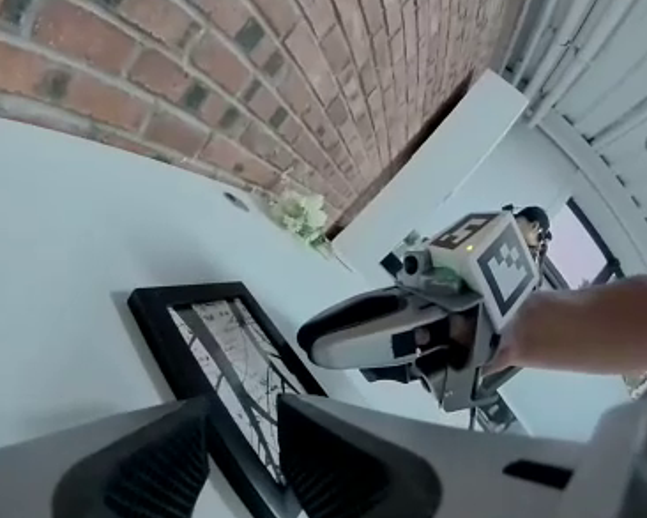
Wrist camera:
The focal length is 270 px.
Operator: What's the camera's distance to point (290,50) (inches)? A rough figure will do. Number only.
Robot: 15
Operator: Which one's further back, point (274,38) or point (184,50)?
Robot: point (274,38)
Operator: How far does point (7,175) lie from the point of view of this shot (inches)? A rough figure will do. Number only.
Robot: 4
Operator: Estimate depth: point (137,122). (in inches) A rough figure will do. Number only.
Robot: 10
